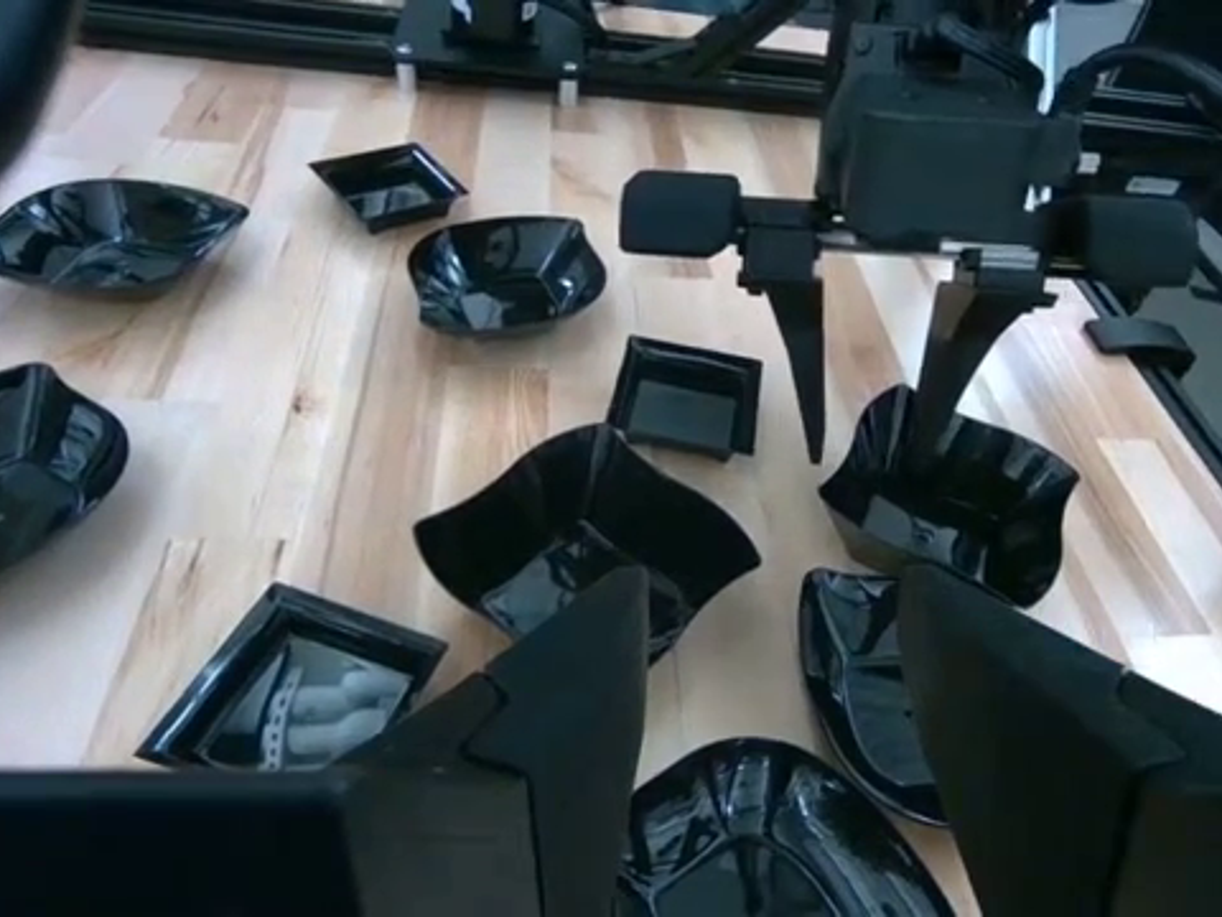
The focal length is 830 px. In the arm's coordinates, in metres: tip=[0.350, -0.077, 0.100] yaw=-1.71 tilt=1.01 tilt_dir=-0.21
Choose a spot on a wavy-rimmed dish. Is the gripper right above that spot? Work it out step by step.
Wavy-rimmed dish: pixel (953, 500)
Where the gripper would land: (691, 862)
Offset right in the picture ≈ 0.106 m
Offset up in the picture ≈ 0.139 m
Picture right, in the arm's axes = (cos(yaw), sin(yaw)) = (cos(-1.71), sin(-1.71)) = (-0.139, -0.990)
Picture up, in the arm's axes = (-sin(yaw), cos(yaw)) = (0.990, -0.139)
Move = offset right * picture right + offset up * picture up = 0.106 * (-0.139, -0.990) + 0.139 * (0.990, -0.139) = (0.123, -0.124) m
Target = tip + move = (0.350, -0.077) + (0.123, -0.124) = (0.473, -0.201) m
Distance to move = sqrt(0.123^2 + (-0.124)^2) = 0.175 m
Lined up (within 0.02 m)? 0.175 >= 0.02, so no
